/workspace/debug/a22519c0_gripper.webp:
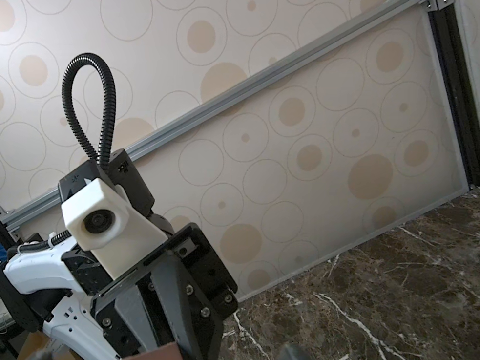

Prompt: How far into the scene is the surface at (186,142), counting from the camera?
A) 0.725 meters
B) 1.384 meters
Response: A

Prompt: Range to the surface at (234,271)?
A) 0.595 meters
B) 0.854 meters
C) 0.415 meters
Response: B

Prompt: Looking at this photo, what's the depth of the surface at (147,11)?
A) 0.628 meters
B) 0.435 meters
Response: A

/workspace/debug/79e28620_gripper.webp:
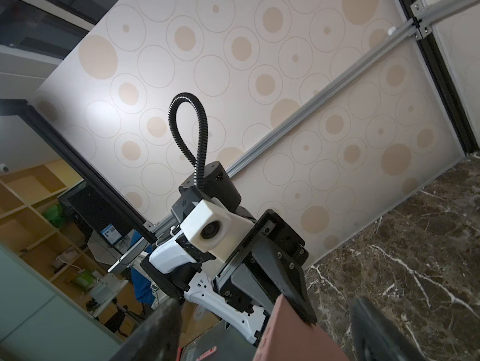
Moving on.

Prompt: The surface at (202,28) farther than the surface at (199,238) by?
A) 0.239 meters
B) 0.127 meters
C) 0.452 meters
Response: C

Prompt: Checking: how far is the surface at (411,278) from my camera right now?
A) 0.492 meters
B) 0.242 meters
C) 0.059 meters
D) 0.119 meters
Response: A

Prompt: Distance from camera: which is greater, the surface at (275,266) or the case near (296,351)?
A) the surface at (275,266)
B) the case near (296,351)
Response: A

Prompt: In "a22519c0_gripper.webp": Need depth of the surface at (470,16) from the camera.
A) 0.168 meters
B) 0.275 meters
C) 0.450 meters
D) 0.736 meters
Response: D

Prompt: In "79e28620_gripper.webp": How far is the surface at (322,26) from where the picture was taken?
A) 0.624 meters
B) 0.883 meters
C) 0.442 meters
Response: A

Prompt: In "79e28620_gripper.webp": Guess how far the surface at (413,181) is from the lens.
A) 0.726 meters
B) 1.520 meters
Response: A

